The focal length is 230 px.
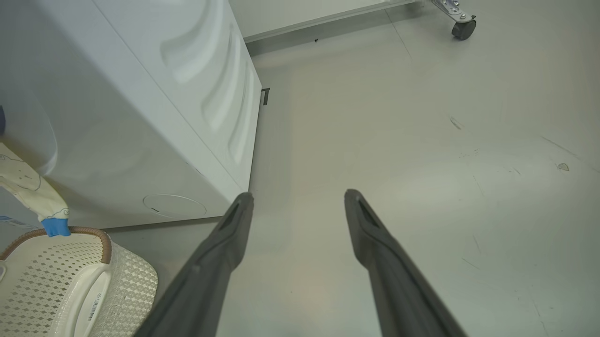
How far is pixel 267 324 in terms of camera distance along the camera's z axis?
1.129 feet

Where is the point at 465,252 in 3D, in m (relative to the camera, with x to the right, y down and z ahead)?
(0.258, 0.138, 0.344)

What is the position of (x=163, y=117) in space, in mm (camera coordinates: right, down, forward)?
(-163, -56, 271)

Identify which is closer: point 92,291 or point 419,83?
point 92,291

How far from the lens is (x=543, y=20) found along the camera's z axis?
56.3 cm

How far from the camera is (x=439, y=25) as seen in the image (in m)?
0.653

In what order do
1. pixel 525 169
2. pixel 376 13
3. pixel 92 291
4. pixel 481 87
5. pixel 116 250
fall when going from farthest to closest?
1. pixel 376 13
2. pixel 481 87
3. pixel 525 169
4. pixel 116 250
5. pixel 92 291

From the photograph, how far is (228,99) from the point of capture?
449mm

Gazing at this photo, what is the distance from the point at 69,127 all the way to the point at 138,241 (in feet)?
1.141

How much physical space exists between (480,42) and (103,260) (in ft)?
3.039

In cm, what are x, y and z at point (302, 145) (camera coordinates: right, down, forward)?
(0.7, -4.5, 53.8)

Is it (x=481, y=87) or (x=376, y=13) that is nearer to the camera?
(x=481, y=87)

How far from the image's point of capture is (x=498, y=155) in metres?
0.414

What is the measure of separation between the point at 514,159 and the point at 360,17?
2.137 ft

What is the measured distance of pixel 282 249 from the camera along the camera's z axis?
40.8 centimetres

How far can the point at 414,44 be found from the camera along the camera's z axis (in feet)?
2.088

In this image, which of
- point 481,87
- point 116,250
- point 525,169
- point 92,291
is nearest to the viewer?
point 92,291

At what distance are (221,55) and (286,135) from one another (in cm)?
22.5

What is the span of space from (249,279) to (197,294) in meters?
0.372

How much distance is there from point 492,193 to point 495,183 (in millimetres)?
21

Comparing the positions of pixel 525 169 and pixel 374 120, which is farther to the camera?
pixel 374 120

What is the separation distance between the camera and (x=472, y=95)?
49.8 cm

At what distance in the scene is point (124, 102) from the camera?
224 mm
